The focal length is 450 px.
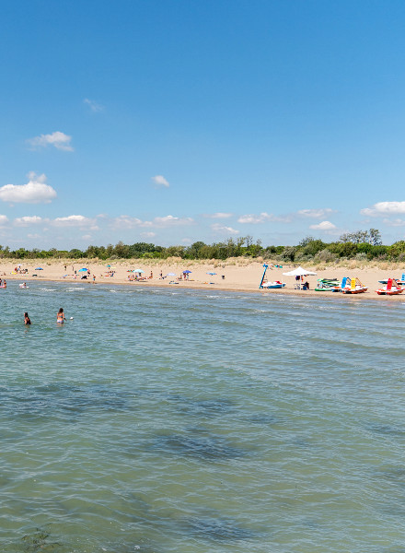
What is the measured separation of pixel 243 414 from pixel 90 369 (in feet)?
23.8

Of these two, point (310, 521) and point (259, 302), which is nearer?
point (310, 521)

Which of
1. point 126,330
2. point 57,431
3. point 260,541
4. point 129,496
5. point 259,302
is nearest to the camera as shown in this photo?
point 260,541

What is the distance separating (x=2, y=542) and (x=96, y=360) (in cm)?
1219

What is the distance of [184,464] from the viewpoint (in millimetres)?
9094

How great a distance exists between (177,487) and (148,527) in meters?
1.31

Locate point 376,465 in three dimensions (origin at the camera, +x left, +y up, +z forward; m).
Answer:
(-3.51, -3.83, 9.20)

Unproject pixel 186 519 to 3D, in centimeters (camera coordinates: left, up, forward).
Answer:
(26, -390, 731)

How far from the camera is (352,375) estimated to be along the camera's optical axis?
16375mm

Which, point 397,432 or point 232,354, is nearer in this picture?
point 397,432

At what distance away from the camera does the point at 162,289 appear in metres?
58.4

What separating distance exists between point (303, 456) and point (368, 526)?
2452mm

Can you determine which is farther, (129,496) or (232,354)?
(232,354)

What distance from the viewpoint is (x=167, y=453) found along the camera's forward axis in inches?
378

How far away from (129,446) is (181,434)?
1.33 m

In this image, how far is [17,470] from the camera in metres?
8.72

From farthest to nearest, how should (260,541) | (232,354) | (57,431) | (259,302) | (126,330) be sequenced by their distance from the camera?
(259,302)
(126,330)
(232,354)
(57,431)
(260,541)

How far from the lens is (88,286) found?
63406 mm

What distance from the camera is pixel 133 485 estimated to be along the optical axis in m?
8.33

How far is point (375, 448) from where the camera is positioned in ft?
32.8

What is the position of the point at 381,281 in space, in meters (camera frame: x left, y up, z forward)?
(-19.76, -0.56, 50.16)

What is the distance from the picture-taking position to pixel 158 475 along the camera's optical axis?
8.69 metres

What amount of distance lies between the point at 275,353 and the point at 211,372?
186 inches
